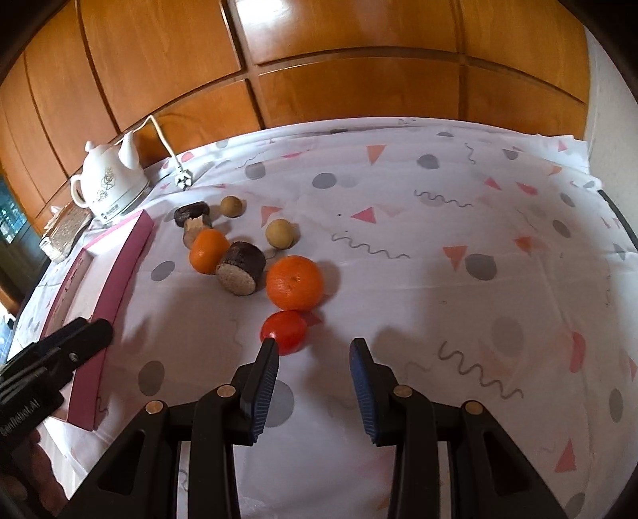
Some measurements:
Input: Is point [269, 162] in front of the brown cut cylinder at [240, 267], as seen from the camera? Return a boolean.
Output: false
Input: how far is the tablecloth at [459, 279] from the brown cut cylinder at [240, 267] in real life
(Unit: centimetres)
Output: about 16.3 centimetres
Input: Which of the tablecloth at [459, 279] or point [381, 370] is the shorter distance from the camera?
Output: point [381, 370]
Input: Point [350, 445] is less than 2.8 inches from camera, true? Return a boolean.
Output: false
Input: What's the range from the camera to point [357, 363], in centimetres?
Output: about 10.0 centimetres
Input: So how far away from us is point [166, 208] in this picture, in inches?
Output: about 12.5 inches
